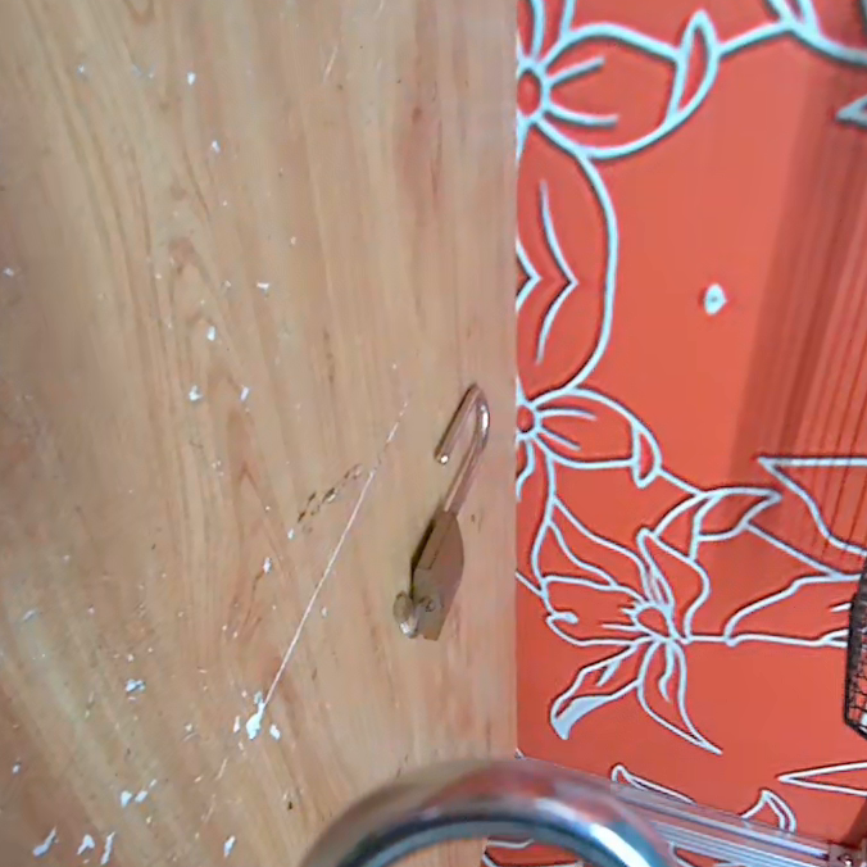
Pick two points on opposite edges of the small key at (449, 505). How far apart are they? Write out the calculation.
Physical span ≈ 15.7 cm
Opposite edges: (415, 637), (480, 390)
Apparent span = √((480 − 415)² + (637 − 390)²) = 255 px
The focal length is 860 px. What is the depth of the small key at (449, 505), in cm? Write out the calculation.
Distance from the camera = focal length × physical span ÷ apparent span = 860 × 15.7 ÷ 255 = 52.9 cm
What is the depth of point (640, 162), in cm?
54.5
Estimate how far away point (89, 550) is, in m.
0.221
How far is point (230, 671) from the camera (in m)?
0.305
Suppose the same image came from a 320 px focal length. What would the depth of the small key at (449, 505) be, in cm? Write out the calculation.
Distance from the camera = focal length × physical span ÷ apparent span = 320 × 15.7 ÷ 255 = 19.7 cm
